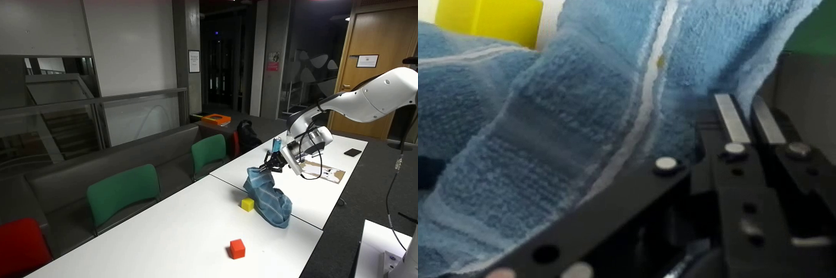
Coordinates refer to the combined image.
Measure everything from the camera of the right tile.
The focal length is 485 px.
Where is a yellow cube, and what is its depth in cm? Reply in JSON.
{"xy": [487, 13], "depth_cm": 29.5}
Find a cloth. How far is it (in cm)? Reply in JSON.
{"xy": [566, 118], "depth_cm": 17.0}
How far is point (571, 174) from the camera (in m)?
0.171
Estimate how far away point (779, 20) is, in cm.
16.9
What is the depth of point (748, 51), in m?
0.171
